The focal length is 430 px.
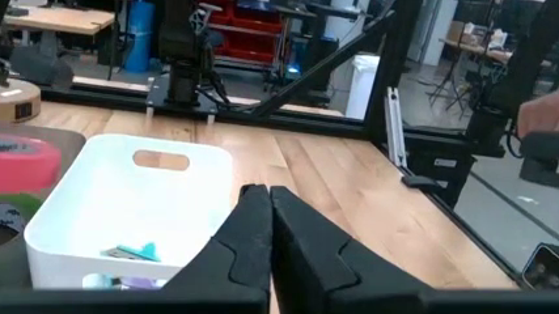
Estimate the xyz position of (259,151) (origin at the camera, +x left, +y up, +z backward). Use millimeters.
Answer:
(33, 10, -677)

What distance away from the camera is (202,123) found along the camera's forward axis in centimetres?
74.4

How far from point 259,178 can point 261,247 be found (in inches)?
20.12

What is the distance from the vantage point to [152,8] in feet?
15.053

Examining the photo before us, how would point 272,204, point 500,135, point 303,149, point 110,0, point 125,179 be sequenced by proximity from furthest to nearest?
point 110,0, point 500,135, point 303,149, point 125,179, point 272,204

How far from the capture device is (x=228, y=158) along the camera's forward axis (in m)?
0.414

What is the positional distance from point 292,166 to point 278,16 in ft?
14.636

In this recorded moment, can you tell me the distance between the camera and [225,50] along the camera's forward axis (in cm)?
498.7

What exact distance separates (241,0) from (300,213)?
5025 millimetres

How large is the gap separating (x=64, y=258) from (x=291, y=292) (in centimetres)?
20.3

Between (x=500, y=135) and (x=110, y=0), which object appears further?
(x=110, y=0)

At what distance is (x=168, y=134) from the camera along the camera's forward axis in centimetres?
66.4

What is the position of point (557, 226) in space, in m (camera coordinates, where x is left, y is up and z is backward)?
(-1.768, -0.445, -2.942)

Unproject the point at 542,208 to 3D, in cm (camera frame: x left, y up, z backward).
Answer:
(-183.7, -35.8, -320.7)

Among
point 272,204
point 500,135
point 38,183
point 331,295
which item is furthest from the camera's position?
point 500,135

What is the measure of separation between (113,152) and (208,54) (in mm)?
361

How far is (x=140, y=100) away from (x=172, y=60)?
0.103 metres

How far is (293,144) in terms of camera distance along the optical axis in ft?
2.412

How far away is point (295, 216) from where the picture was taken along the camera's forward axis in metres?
0.087

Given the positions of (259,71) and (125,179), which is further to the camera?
(259,71)

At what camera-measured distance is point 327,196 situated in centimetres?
57.5

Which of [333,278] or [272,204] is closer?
[333,278]

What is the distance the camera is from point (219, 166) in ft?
1.376
